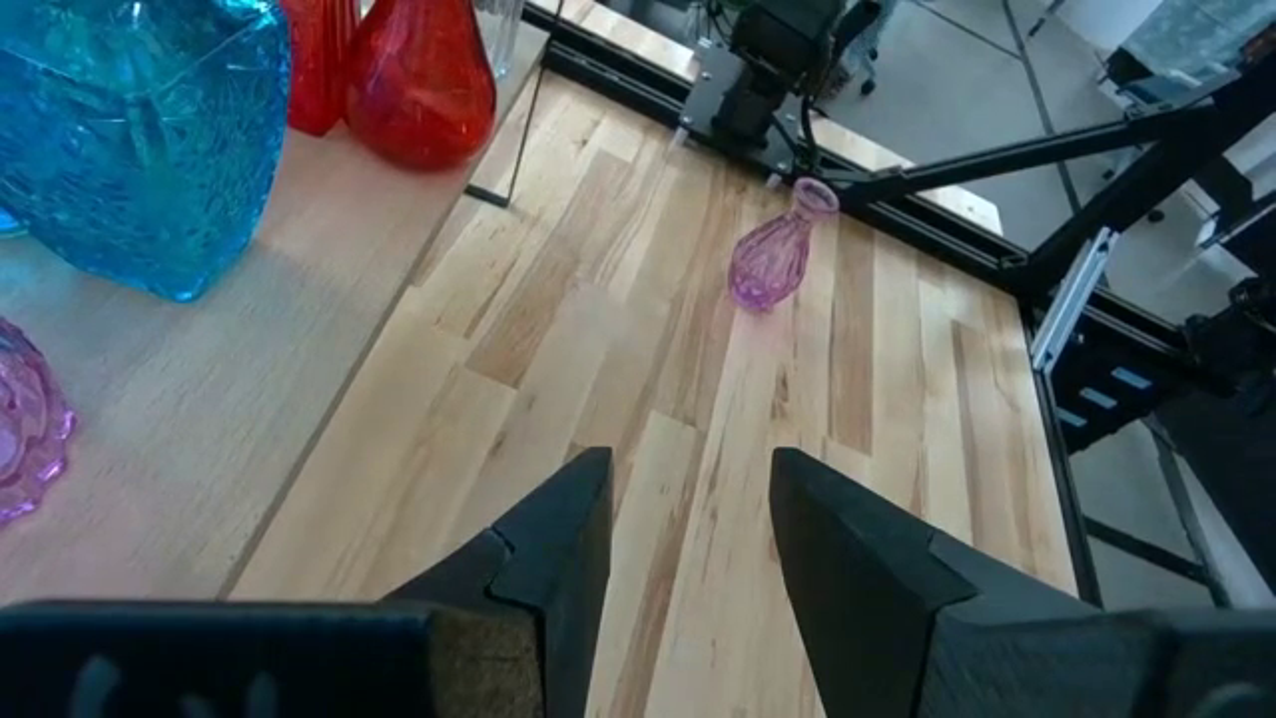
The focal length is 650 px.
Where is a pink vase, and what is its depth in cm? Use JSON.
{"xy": [768, 258], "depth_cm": 51.7}
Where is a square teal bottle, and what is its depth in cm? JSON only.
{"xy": [144, 80], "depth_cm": 16.3}
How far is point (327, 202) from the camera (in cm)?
27.0
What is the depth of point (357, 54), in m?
0.268
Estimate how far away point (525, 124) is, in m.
0.591
